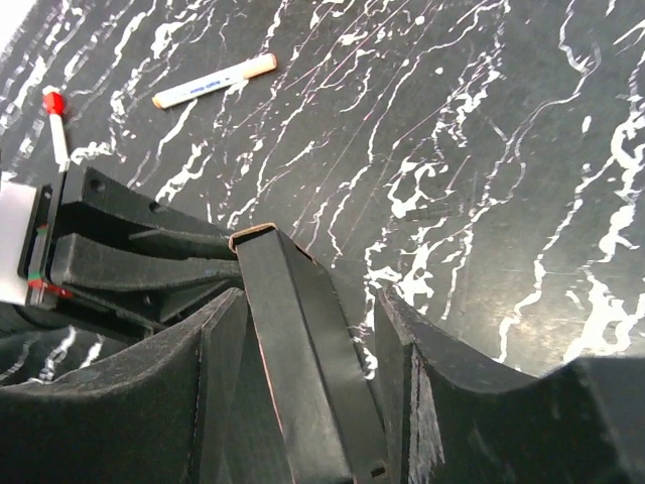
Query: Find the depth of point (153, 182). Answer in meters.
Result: Its depth is about 0.385 m.
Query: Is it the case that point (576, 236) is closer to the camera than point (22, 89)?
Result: Yes
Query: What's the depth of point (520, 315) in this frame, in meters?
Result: Approximately 0.242 m.
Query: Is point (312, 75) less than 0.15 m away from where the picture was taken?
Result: No
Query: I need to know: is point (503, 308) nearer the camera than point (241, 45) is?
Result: Yes
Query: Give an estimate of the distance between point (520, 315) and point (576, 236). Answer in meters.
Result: Straight line: 0.054 m.
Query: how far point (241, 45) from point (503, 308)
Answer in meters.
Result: It's about 0.309 m.
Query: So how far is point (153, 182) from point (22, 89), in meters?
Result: approx 0.270 m
